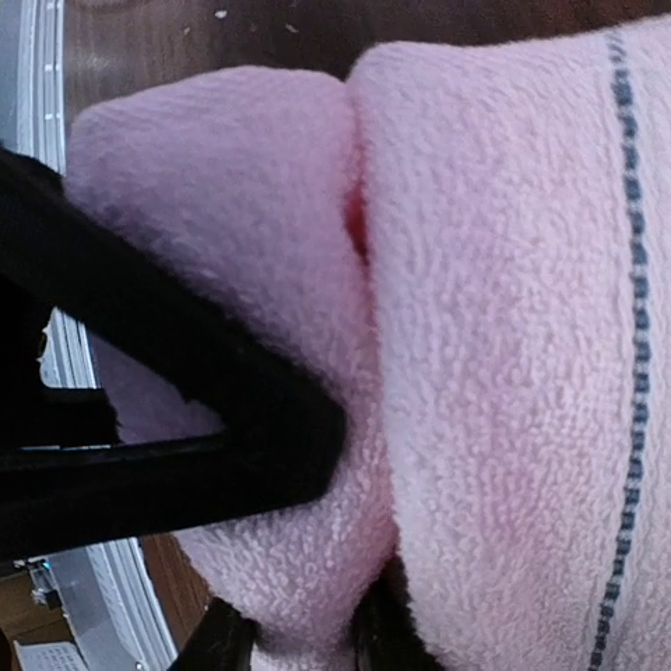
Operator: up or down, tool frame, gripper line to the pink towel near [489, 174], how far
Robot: Up 84mm.
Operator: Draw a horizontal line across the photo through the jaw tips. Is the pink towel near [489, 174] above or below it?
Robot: Above.
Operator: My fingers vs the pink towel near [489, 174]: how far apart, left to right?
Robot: Right 21mm.
